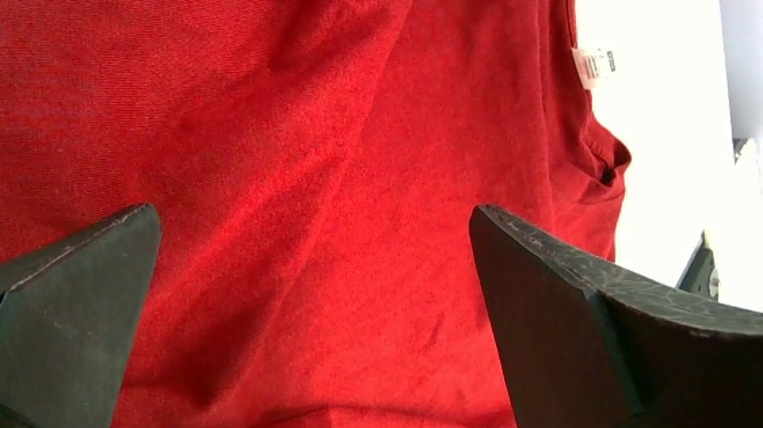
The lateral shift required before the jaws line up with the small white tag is 15.6 cm to the right.
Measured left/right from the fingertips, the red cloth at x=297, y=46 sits 0.6 cm to the left.
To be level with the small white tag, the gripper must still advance 14.8 cm.
